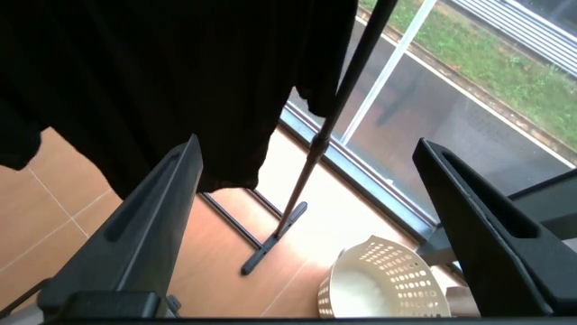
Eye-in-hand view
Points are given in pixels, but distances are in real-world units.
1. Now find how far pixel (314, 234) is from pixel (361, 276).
0.258 metres
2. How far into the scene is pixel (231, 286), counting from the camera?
1.136 metres
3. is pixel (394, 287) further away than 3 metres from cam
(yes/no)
no
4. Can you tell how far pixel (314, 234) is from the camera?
1.265 metres
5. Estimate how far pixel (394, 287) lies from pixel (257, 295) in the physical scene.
0.552 metres
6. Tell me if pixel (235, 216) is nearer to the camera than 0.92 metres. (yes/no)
no
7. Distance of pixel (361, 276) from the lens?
1.189 metres
